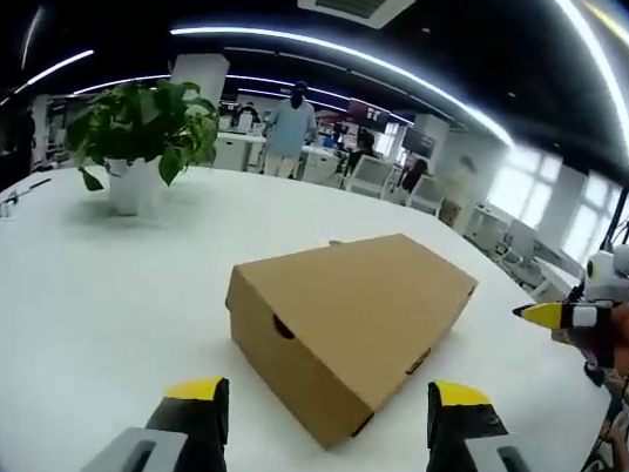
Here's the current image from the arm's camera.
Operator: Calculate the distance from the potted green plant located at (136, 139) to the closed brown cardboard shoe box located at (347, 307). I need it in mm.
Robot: Looks like 444 millimeters.
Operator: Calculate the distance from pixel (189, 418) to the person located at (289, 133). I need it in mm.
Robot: Looks like 2710 millimeters.
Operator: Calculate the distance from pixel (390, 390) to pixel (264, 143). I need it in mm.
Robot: Looks like 3002 millimeters.
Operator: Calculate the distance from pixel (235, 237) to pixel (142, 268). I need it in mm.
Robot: Looks like 185 millimeters.
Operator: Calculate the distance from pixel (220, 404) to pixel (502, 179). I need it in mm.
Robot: Looks like 5290 millimeters.
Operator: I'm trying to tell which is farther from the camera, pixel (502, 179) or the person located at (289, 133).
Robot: The more distant is pixel (502, 179).
